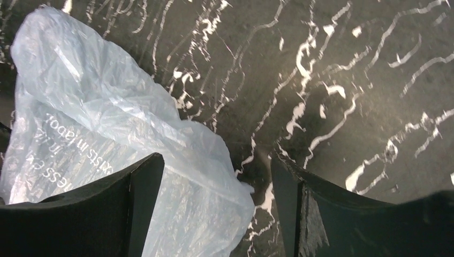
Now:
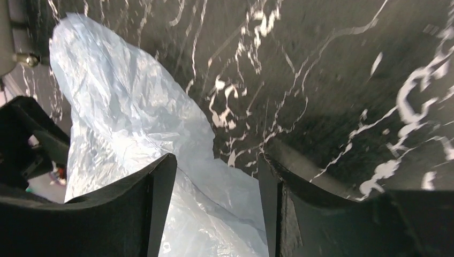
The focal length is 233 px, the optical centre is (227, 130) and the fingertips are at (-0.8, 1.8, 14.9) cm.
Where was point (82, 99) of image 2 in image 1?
[50, 78]
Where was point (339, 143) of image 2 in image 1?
[268, 99]
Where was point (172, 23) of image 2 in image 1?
[134, 32]
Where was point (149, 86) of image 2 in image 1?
[119, 70]
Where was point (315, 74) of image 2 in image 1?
[247, 55]
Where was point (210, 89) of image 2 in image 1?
[169, 79]
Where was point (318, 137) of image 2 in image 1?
[254, 98]
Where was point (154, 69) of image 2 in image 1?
[124, 58]
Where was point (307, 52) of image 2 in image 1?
[240, 41]
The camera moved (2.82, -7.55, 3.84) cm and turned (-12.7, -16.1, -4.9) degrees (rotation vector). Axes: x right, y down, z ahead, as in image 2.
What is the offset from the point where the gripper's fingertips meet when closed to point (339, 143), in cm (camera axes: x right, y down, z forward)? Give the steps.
Same point in image 1: (268, 99)
Lens distortion: small
With the camera's turn undone = (268, 99) rotated by (12.7, 16.1, 4.9) degrees = (352, 45)
Shift in y = 45 − 143 = -98 px
Pixels from centre = 45 − 130 = -85 px
Depth = (focal length × move down − pixels from centre × move ahead) / shift = (233 × (-7.55) − (-85) × 3.84) / (-98) = (-1759.15 − (-326.4)) / (-98) = -1432.75 / (-98) = 14.6 cm
Right of the camera = (x − centre x) × depth / focal length = (339 − 227) × 14.6 / 233 = 7.0 cm
Down from the camera = (y − centre y) × depth / focal length = (143 − 130) × 14.6 / 233 = 0.8 cm
From the fingertips = (right, down, depth) − fingertips = (7.0, 0.8, 14.6) − (-0.8, 1.8, 14.9) = (7.8, -1.0, -0.3) cm
Is that point where the fingertips would close? no
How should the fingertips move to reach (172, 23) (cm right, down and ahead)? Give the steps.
Same point in image 1: (134, 32)
Lens distortion: small
With the camera's turn undone = (134, 32) rotated by (12.7, 16.1, 4.9) degrees = (208, -32)
Shift in y = -32 − 23 = -55 px
Pixels from centre = -32 − 130 = -162 px
Depth = (focal length × move down − pixels from centre × move ahead) / shift = (233 × (-7.55) − (-162) × 3.84) / (-55) = (-1759.15 − (-622.08)) / (-55) = -1137.07 / (-55) = 20.7 cm
Right of the camera = (x − centre x) × depth / focal length = (172 − 227) × 20.7 / 233 = -4.9 cm
Down from the camera = (y − centre y) × depth / focal length = (23 − 130) × 20.7 / 233 = -9.5 cm
From the fingertips = (right, down, depth) − fingertips = (-4.9, -9.5, 20.7) − (-0.8, 1.8, 14.9) = (-4.1, -11.3, 5.8) cm
Is that point where the fingertips would close? no
